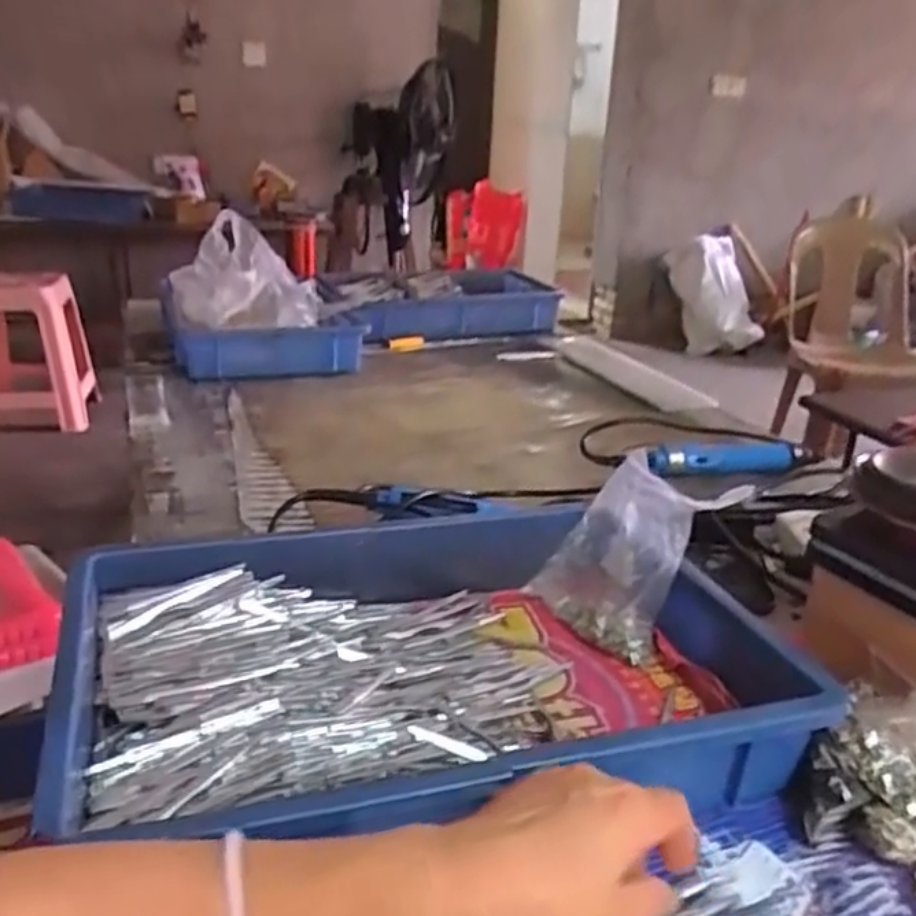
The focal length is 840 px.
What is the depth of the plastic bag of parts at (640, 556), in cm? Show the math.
Edges: (748, 485), (631, 664)
Physical span ≈ 17.0 cm
Span in pixels = √((748 − 631)² + (664 − 485)²) = 214 px
Distance from the camera = focal length × physical span / span in pixels = 840 × 17.0 / 214 = 66.7 cm
